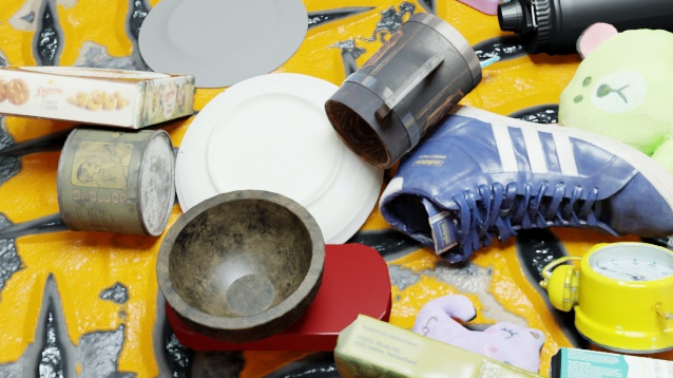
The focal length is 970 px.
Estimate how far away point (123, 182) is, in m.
0.783
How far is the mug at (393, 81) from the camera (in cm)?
77.0
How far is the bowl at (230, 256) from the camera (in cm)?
70.8
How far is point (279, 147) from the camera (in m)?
0.808
